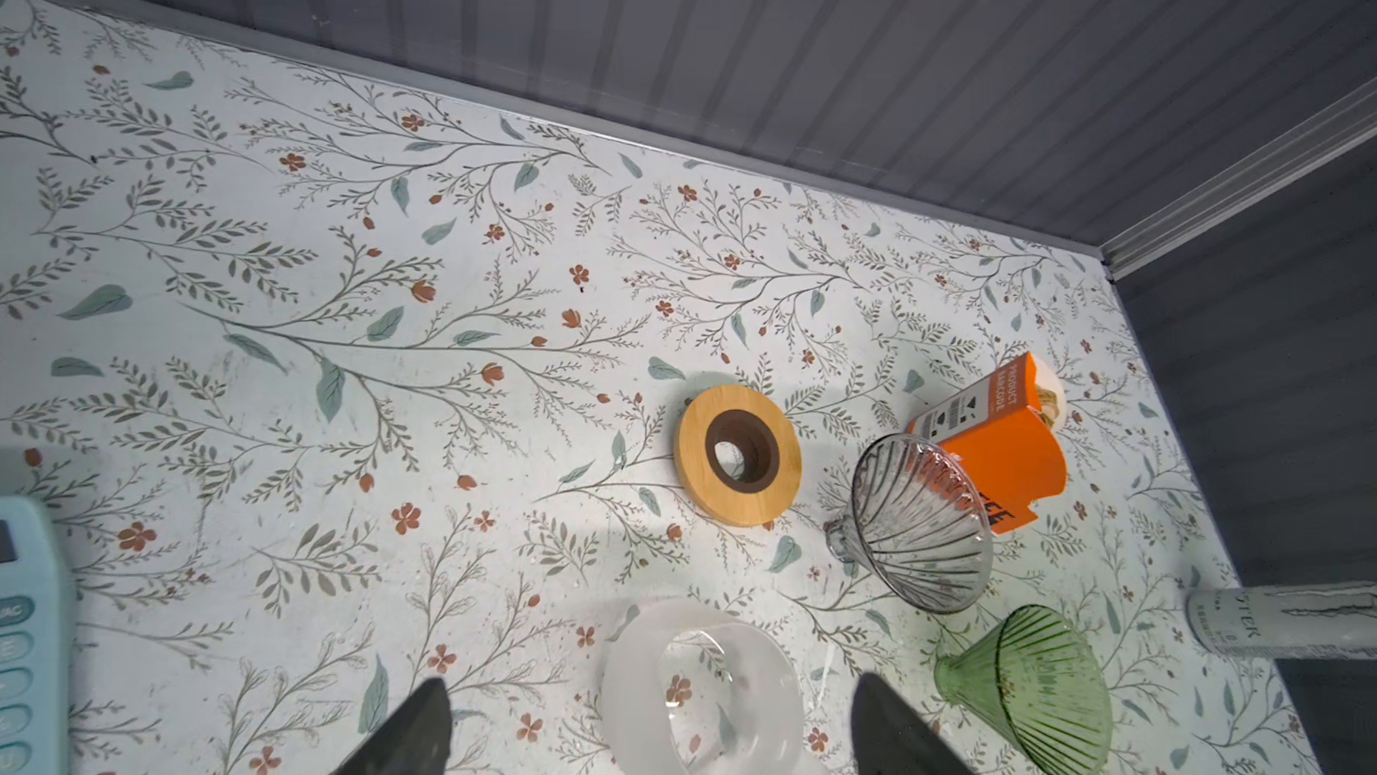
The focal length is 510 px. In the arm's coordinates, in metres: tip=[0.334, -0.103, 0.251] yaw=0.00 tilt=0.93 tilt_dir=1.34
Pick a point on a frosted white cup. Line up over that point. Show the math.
Frosted white cup: at (727, 762)
Spot straight below the gripper: (522, 678)
Gap right in the image ~ 0.129 m
Gap up in the image ~ -0.045 m
Image right, in the arm's axes = (cos(yaw), sin(yaw)) = (cos(0.00), sin(0.00)) = (1.000, 0.000)
Image up, in the arm's axes = (-sin(yaw), cos(yaw)) = (0.000, 1.000)
Move = gap right * image right + gap up * image up = 0.129 * (1.000, 0.000) + (-0.045) * (0.000, 1.000) = (0.129, -0.045) m
New position = tip + move = (0.334, -0.103) + (0.129, -0.045) = (0.463, -0.148) m
Distance to move = sqrt(0.129**2 + (-0.045)**2) = 0.137 m
Lined up before the move (within 0.02 m)? 0.137 >= 0.02, so no
